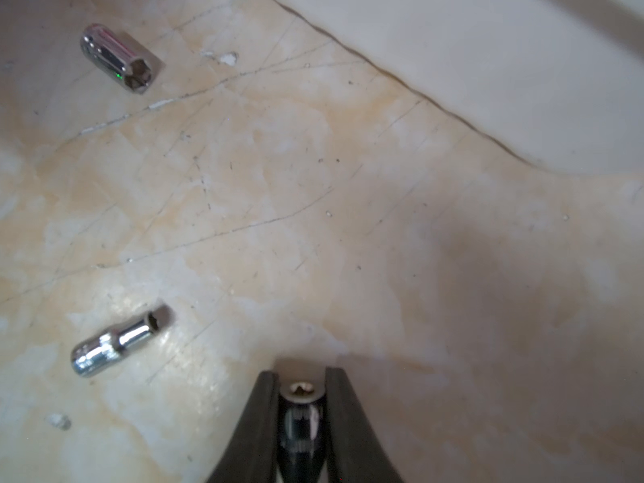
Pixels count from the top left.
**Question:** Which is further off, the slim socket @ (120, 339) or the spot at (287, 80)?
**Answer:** The spot at (287, 80)

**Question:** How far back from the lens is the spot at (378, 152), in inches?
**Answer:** 4.4in

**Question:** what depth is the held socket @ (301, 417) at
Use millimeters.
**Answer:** 78mm

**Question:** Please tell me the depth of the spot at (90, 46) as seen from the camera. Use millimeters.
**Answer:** 94mm

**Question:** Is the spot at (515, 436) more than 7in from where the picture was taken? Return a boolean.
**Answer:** False

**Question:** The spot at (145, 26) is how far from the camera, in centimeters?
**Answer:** 10.6cm

